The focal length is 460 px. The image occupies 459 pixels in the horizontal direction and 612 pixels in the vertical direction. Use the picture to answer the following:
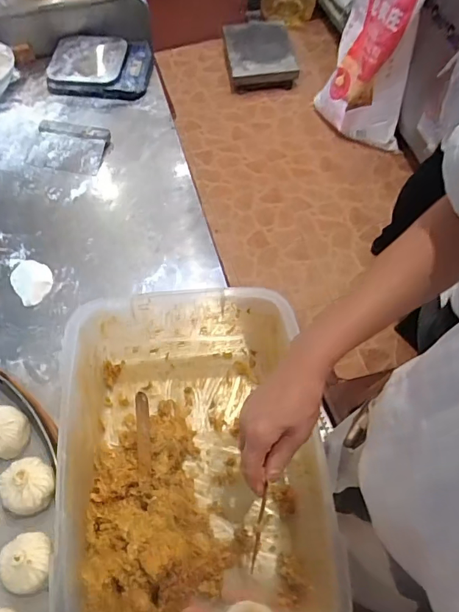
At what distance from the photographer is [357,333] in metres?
0.46

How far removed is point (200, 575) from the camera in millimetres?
501

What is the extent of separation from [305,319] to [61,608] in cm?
133.9

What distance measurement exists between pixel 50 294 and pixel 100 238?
136 millimetres

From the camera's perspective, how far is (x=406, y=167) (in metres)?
2.12

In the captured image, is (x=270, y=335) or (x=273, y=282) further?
(x=273, y=282)

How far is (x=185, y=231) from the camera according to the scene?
2.681ft

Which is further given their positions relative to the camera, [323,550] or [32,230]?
[32,230]

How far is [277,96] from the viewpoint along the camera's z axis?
2436mm

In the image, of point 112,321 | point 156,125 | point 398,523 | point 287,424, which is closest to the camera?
point 398,523

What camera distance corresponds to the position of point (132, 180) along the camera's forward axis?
877 mm

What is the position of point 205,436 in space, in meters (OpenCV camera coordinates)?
(-0.034, 0.180, 0.607)

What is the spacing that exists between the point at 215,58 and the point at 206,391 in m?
2.12

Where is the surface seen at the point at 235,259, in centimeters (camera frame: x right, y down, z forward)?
(1.6, -17.1, 182.6)

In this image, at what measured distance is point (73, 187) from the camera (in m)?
0.86

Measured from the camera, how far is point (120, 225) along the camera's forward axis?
81.6 centimetres

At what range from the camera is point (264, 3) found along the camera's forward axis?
8.322ft

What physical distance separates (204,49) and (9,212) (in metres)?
1.92

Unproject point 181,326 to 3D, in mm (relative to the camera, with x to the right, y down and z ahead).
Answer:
(-66, 29, 621)

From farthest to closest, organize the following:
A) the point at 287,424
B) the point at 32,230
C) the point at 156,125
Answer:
the point at 156,125, the point at 32,230, the point at 287,424

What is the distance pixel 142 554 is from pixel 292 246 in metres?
1.56

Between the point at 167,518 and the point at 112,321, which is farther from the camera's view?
the point at 112,321

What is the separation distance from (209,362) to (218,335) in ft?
0.16
